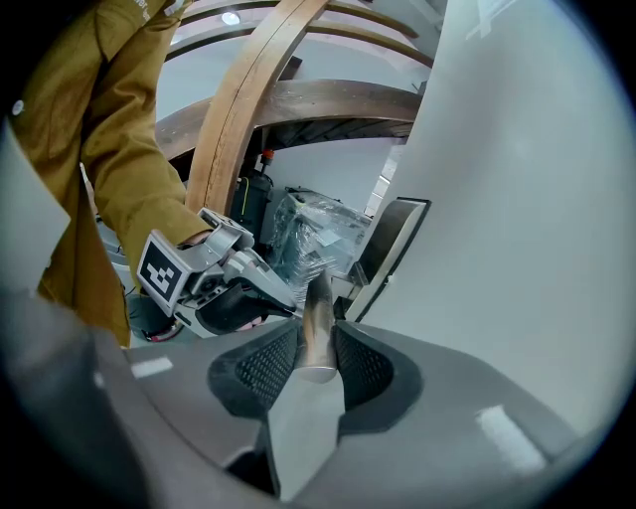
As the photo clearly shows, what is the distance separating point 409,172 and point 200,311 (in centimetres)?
29.4

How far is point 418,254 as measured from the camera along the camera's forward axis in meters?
0.116

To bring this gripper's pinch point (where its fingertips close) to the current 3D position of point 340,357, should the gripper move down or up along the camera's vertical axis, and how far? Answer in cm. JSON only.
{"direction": "down", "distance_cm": 2.5}

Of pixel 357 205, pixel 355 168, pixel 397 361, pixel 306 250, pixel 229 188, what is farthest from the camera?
pixel 357 205

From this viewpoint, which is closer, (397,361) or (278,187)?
(397,361)

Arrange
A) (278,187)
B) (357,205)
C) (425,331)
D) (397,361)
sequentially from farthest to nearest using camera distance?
1. (357,205)
2. (278,187)
3. (425,331)
4. (397,361)

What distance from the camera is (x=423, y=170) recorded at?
0.136 metres

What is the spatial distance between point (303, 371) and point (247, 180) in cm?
110.7

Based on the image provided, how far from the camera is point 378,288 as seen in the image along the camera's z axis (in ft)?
0.515

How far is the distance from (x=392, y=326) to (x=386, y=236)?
3.77 inches

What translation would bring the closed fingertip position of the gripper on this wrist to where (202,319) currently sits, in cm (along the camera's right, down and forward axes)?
(-11.1, 1.5, 1.5)

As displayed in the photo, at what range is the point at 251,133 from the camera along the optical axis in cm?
44.5

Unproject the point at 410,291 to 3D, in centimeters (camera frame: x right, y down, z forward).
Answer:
(7.6, 3.3, 11.1)

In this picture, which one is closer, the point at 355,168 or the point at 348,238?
the point at 348,238

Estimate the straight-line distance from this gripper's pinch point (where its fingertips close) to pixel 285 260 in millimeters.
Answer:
889

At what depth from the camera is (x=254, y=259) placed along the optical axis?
189 mm

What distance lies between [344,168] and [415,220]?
236.1cm

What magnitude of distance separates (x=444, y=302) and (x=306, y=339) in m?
0.101

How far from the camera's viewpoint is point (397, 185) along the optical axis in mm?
189

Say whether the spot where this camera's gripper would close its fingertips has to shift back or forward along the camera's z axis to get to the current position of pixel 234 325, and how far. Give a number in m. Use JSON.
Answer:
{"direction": "forward", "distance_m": 0.043}

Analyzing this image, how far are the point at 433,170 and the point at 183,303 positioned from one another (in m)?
0.278

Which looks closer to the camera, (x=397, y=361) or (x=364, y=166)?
(x=397, y=361)

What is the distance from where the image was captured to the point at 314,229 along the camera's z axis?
82.0 cm

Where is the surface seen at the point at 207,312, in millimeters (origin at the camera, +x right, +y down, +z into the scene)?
(-120, 65, 133)

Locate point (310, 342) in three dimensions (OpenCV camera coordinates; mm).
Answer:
(-7, 69, 105)

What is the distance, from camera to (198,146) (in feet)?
1.129

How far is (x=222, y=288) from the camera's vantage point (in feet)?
0.552
